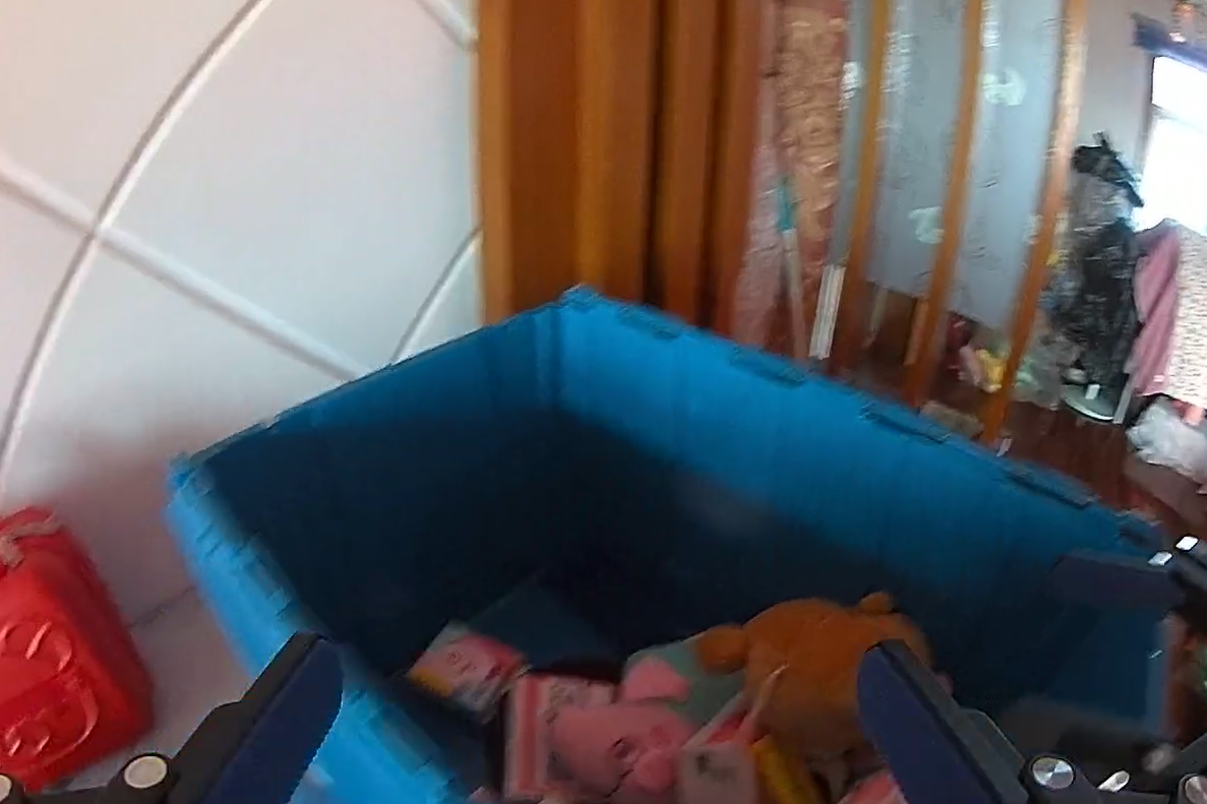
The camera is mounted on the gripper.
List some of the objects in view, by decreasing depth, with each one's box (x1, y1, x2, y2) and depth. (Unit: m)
pink box: [407, 623, 526, 721]; 0.536 m
pink box: [502, 674, 616, 803]; 0.426 m
brown teddy bear: [692, 593, 931, 761]; 0.357 m

